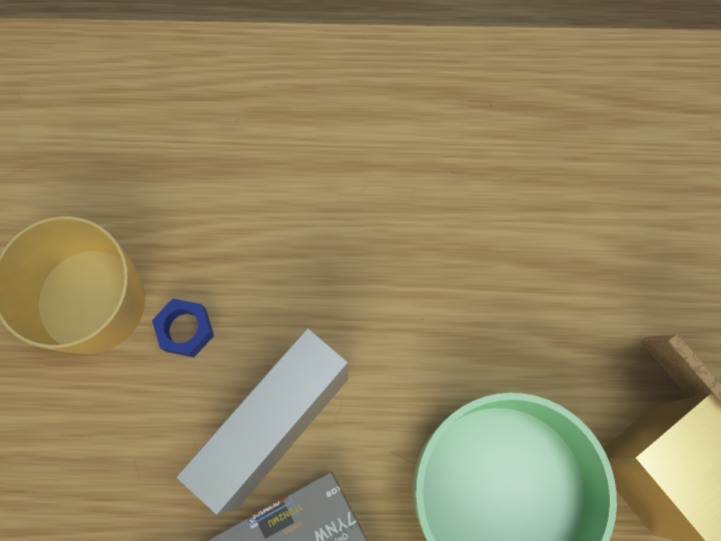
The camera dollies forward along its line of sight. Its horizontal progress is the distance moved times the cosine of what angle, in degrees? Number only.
76
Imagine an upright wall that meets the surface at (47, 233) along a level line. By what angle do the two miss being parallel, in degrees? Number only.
4
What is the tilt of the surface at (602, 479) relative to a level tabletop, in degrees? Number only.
88
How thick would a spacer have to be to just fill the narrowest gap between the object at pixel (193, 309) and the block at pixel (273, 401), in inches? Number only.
1.7
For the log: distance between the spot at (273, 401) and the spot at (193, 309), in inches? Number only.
3.4
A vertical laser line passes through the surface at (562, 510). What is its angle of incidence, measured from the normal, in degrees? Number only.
0
